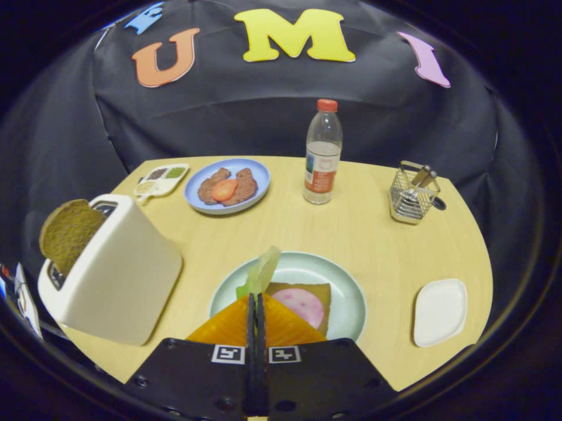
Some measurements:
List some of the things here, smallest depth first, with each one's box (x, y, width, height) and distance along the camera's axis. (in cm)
- pink ham slice: [272, 288, 52, 41]; 19.7 cm
- light green plate: [209, 251, 157, 90]; 19.9 cm
- clear plastic bottle: [303, 99, 39, 105]; 26.6 cm
- metal wire basket: [389, 161, 51, 63]; 27.9 cm
- brown cooked meat: [221, 168, 37, 38]; 42.2 cm
- brown cooked meat: [198, 168, 33, 37]; 42.7 cm
- blue plate: [184, 158, 86, 57]; 45.5 cm
- white divided sauce dish: [133, 163, 56, 40]; 50.2 cm

